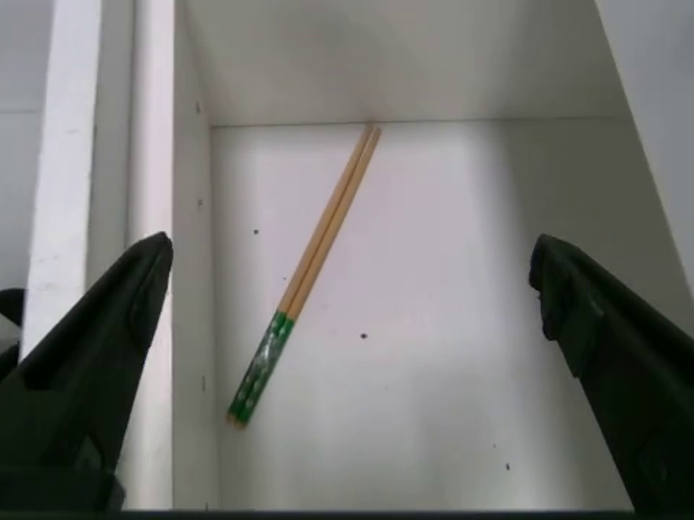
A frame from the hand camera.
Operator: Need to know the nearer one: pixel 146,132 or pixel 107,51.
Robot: Pixel 107,51 sits closer.
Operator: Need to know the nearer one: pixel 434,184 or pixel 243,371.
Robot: Pixel 243,371 sits closer.
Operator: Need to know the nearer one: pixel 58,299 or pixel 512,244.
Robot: Pixel 58,299 sits closer.
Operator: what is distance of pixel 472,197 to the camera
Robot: Its depth is about 14.0 inches.
